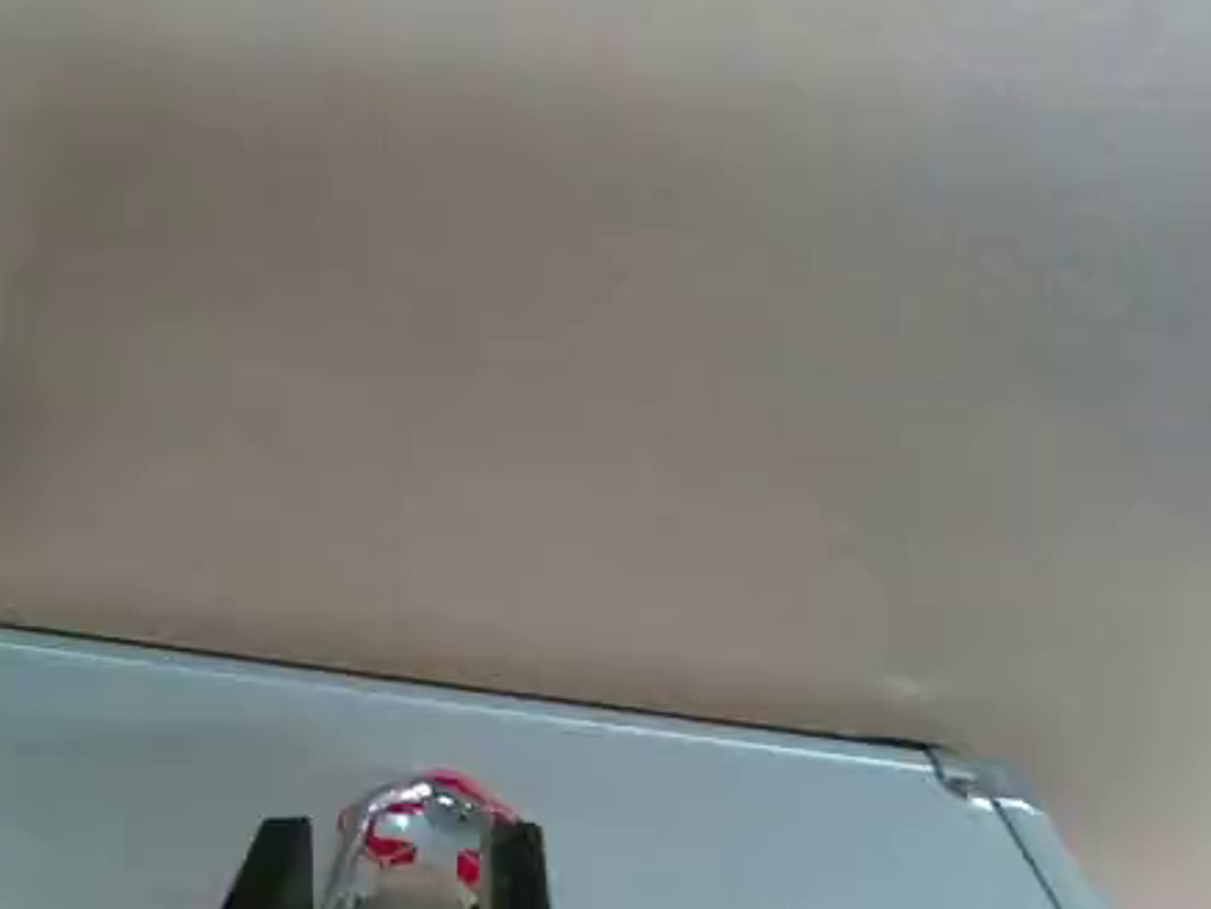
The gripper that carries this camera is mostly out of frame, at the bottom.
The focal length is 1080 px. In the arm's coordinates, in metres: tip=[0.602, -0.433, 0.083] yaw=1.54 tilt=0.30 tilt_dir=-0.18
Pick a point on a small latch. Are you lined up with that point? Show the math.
Small latch: at (417, 841)
Spot straight below the gripper: (408, 859)
Offset right in the image: about -0.001 m
Offset up in the image: about -0.011 m
Image right, in the arm's axes = (cos(yaw), sin(yaw)) = (cos(1.54), sin(1.54)) = (0.031, 1.000)
Image up, in the arm's axes = (-sin(yaw), cos(yaw)) = (-1.000, 0.031)
Move = offset right * image right + offset up * image up = -0.001 * (0.031, 1.000) + (-0.011) * (-1.000, 0.031) = (0.011, -0.001) m
Target = tip + move = (0.602, -0.433) + (0.011, -0.001) = (0.613, -0.434) m
Distance to move = sqrt(0.011^2 + (-0.001)^2) = 0.011 m
Lined up (within 0.02 m)? 0.011 < 0.02, so yes
